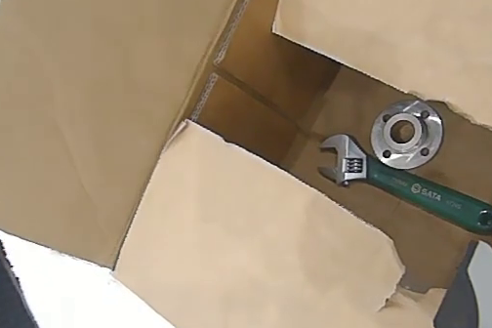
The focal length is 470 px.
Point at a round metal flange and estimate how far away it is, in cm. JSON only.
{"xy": [405, 138], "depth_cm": 38.3}
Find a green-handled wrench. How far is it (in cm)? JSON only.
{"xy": [453, 206], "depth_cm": 35.8}
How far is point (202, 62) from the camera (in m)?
0.294
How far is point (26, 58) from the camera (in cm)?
26.4
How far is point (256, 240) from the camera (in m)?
0.271
